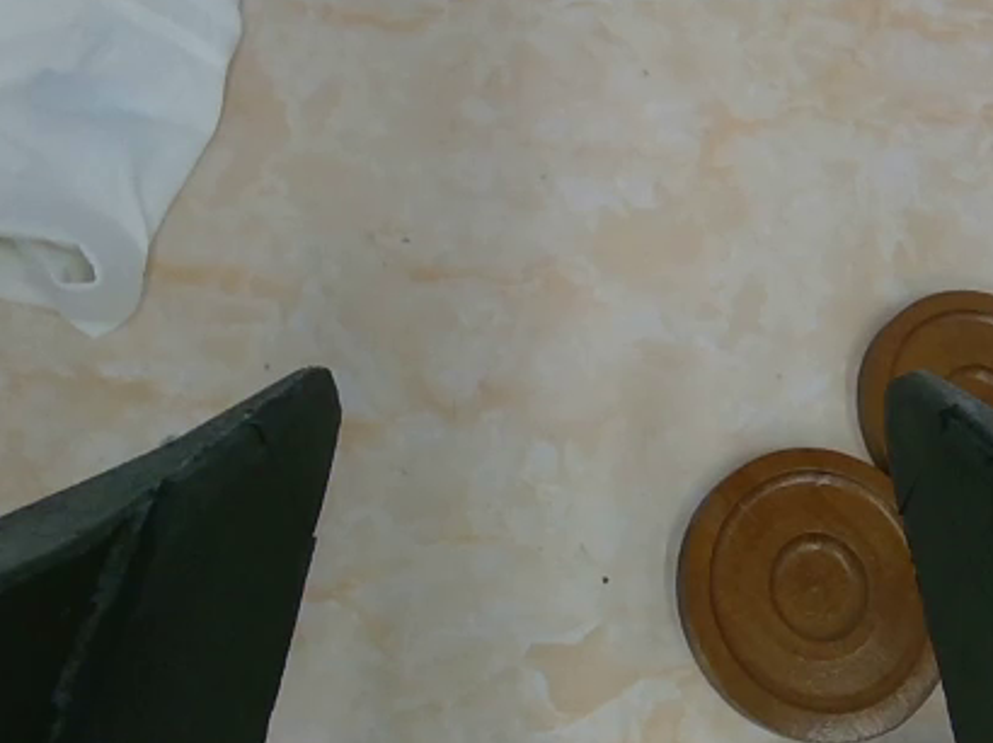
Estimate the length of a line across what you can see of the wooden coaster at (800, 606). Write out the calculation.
True span ≈ 10.6 cm
Edges: (766, 457), (831, 742)
Span in the image = sqrt((831 - 766)^2 + (742 - 457)^2) = 292 px
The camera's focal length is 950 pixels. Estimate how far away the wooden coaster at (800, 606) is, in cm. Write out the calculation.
Distance = focal length * true span / span in the image = 950 * 10.6 / 292 = 34.5 cm
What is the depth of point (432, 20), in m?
0.451
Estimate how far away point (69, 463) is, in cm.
34.7
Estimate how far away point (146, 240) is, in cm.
37.4
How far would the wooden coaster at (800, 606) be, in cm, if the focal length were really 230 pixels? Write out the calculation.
Distance = focal length * true span / span in the image = 230 * 10.6 / 292 = 8.3 cm
